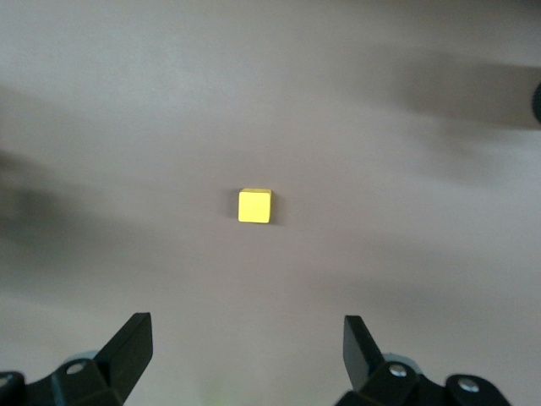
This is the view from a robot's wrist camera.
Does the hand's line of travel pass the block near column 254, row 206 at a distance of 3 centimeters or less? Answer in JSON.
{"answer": true}
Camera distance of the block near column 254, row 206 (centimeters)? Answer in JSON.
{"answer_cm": 53.0}
